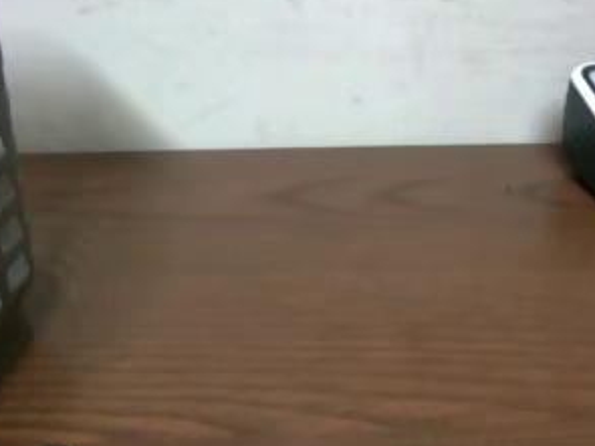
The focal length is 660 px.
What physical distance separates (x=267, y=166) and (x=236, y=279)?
0.571ft

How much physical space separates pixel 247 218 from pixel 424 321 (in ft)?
0.592

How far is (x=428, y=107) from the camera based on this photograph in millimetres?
594

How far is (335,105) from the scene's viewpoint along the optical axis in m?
0.600

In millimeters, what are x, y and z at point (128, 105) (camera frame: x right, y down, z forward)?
(-147, -103, 616)

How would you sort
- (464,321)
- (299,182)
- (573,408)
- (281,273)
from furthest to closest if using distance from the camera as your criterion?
(299,182), (281,273), (464,321), (573,408)

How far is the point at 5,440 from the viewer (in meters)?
0.335

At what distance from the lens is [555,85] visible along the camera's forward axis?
0.574 metres

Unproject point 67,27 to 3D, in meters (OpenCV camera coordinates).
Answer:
(-0.188, -0.162, 0.586)

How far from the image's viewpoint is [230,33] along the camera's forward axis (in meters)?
0.577

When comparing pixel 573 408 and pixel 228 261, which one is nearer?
pixel 573 408

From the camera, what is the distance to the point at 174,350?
38.3 cm

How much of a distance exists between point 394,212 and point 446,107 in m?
0.145

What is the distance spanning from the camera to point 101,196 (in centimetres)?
55.9

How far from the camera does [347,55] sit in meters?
0.578

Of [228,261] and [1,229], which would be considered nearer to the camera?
[1,229]

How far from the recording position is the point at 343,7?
55.8cm

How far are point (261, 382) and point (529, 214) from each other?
25.6 cm

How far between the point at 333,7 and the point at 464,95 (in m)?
0.140

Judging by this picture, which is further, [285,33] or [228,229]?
[285,33]

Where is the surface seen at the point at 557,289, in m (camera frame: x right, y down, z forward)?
(0.168, 0.043, 0.403)

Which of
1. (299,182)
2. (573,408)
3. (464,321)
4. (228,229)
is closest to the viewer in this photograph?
(573,408)

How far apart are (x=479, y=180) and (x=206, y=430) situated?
326 mm
